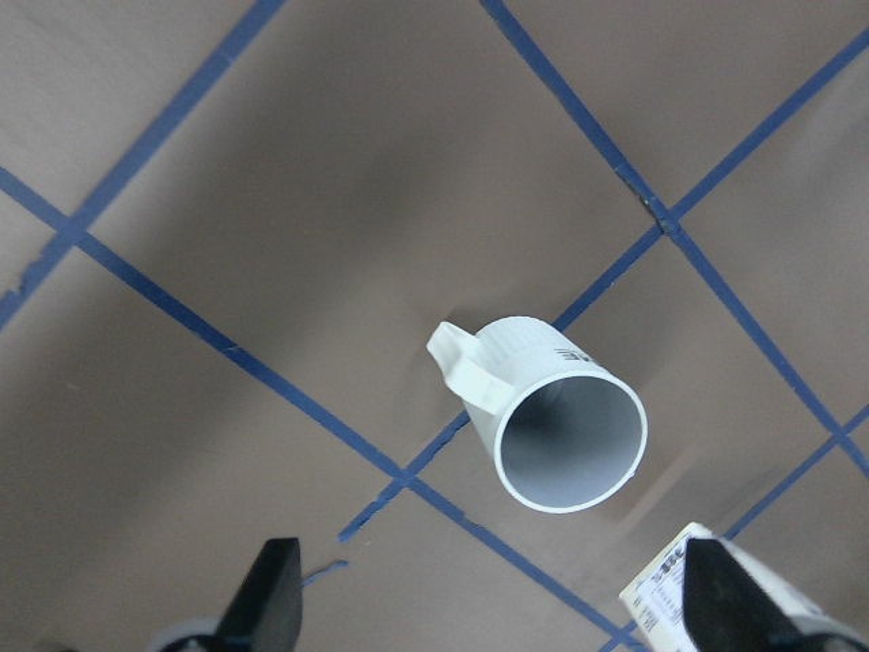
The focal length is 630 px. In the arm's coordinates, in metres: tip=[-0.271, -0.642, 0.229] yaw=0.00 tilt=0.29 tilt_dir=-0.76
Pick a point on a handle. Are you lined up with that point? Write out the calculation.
Handle: at (454, 347)
Where the gripper would land: (378, 310)
Gap right in the image ≈ 0.033 m
Gap up in the image ≈ -0.007 m
Image right, in the arm's axes = (cos(yaw), sin(yaw)) = (cos(0.00), sin(0.00)) = (1.000, 0.000)
Image up, in the arm's axes = (-sin(yaw), cos(yaw)) = (0.000, 1.000)
Move = gap right · image right + gap up · image up = 0.033 · (1.000, 0.000) + (-0.007) · (0.000, 1.000) = (0.033, -0.007) m
New position = tip + move = (-0.271, -0.642) + (0.033, -0.007) = (-0.238, -0.649) m
Length of the move = √(0.033² + (-0.007)²) = 0.034 m
Lined up (within 0.02 m)? 0.034 ≥ 0.02, so no
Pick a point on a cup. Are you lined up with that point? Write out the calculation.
Cup: at (562, 428)
Where the gripper would land: (378, 310)
Gap right in the image ≈ 0.105 m
Gap up in the image ≈ -0.075 m
Image right, in the arm's axes = (cos(yaw), sin(yaw)) = (cos(0.00), sin(0.00)) = (1.000, 0.000)
Image up, in the arm's axes = (-sin(yaw), cos(yaw)) = (0.000, 1.000)
Move = gap right · image right + gap up · image up = 0.105 · (1.000, 0.000) + (-0.075) · (0.000, 1.000) = (0.105, -0.075) m
New position = tip + move = (-0.271, -0.642) + (0.105, -0.075) = (-0.166, -0.717) m
Length of the move = √(0.105² + (-0.075)²) = 0.129 m
Lined up (within 0.02 m)? 0.129 ≥ 0.02, so no
